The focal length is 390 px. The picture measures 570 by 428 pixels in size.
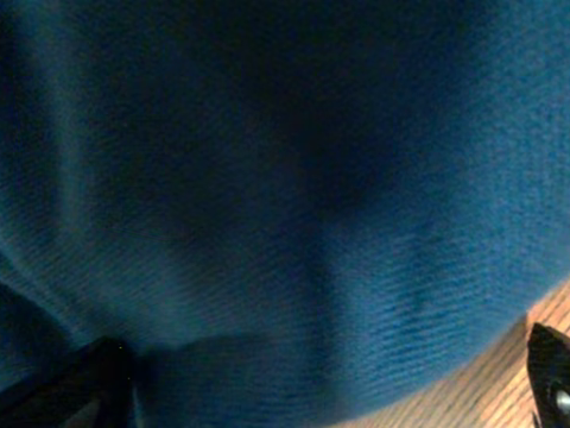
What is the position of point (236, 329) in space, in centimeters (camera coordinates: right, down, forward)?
(-1.0, 2.4, 7.9)

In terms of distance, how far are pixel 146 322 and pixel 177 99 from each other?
0.048m

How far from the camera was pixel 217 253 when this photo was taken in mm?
79

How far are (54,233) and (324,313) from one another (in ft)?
0.196

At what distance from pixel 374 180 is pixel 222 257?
34 mm

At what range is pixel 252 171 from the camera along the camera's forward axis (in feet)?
0.252

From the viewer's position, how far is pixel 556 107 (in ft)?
0.225

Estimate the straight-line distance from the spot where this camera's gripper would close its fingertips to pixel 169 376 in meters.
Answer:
0.033

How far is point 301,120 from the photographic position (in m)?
0.074

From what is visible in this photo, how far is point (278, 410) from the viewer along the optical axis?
0.078 metres

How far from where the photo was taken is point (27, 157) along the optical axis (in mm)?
86

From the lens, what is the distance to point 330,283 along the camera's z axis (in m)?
0.074

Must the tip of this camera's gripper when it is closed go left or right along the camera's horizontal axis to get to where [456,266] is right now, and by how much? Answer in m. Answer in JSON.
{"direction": "right", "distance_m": 0.026}

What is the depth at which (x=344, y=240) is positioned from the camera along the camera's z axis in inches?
2.89

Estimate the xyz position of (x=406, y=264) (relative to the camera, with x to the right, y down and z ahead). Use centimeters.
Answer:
(2.3, 1.0, 7.2)

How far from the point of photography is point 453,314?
73 millimetres

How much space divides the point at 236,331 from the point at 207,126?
4.2 cm

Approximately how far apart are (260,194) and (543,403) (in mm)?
75

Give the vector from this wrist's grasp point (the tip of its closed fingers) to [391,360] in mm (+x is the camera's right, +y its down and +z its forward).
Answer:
(14, -5, -20)

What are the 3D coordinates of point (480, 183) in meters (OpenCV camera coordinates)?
(0.037, -0.006, 0.070)
